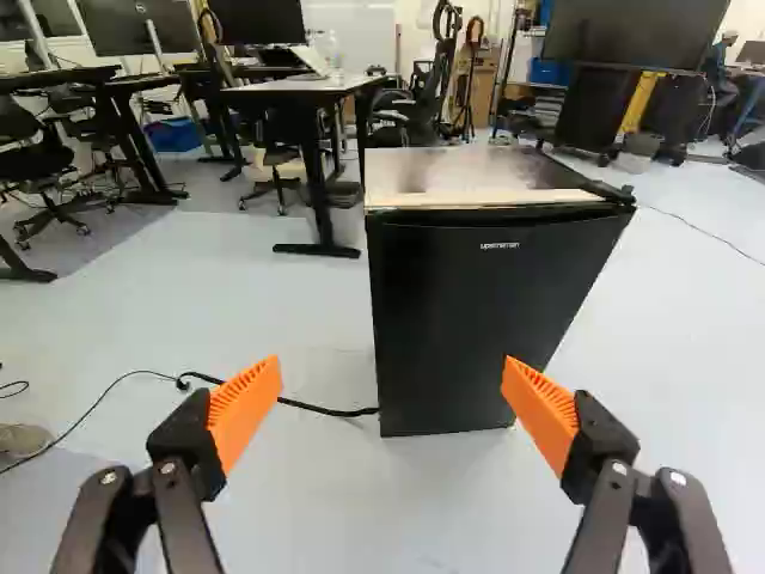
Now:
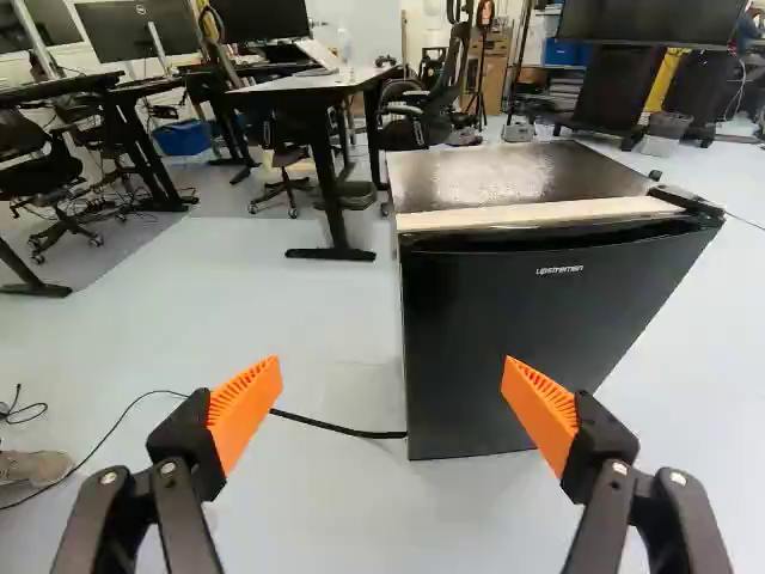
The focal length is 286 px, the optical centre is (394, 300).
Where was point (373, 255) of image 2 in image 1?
[358, 252]
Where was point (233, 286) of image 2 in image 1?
[220, 277]
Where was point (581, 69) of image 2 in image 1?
[563, 89]
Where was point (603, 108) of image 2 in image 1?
[582, 125]
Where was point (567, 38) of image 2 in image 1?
[550, 59]
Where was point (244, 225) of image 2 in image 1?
[233, 220]
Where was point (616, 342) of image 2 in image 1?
[558, 318]
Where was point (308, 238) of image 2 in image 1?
[296, 234]
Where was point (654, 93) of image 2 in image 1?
[630, 114]
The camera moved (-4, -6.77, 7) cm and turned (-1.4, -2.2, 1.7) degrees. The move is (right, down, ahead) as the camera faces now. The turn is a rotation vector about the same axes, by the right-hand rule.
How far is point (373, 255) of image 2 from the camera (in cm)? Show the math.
Same point in image 1: (358, 252)
Lens distortion: small
Without the rotation = (358, 252) rotated by (1.4, 2.2, -1.7) degrees = (367, 246)
Shift in y = 246 − 255 = -9 px, too small to triangulate
Estimated depth ≈ 169.8 cm
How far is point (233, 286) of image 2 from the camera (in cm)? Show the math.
Same point in image 1: (220, 277)
Lens distortion: small
Without the rotation = (220, 277) rotated by (1.4, 2.2, -1.7) degrees = (234, 275)
Shift in y = 275 − 286 = -11 px
Pixels from centre = 275 − 300 = -25 px
Depth = (focal length × move down − pixels from centre × move ahead) ÷ shift = (286 × (-6.77) − (-25) × 7) ÷ (-11) = (-1936.22 − (-175)) ÷ (-11) = -1761.22 ÷ (-11) = 160.1 cm
